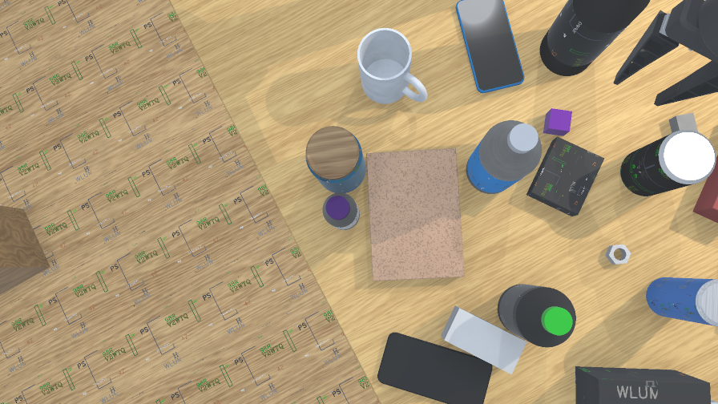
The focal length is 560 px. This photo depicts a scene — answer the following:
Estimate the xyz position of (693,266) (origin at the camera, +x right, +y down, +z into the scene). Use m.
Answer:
(0.457, 0.088, 0.763)

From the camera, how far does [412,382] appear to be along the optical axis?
760 millimetres

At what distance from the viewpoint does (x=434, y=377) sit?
75.9 cm

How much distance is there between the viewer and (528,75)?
0.807m

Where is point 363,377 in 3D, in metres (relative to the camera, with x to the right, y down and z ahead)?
(0.012, 0.491, 1.569)

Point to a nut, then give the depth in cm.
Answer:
[624, 254], 76.2 cm

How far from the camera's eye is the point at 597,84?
2.623 ft

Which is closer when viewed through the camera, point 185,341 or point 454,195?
point 454,195

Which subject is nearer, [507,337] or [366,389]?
[507,337]

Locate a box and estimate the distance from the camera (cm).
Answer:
(565,176), 75.9 cm

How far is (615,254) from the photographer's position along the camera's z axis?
2.530 feet

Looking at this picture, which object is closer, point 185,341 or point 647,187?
point 647,187

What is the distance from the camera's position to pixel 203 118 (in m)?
1.683

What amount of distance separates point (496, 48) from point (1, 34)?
1.653 m

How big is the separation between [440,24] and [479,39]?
6.3 centimetres

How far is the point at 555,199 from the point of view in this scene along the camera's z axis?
75.7 cm

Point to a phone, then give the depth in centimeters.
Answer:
(490, 44), 80.7 centimeters

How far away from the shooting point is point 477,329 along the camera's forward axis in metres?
0.721

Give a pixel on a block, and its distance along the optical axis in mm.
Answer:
(558, 122), 768 mm

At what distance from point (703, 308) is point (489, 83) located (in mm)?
391

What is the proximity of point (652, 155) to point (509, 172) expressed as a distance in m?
0.192
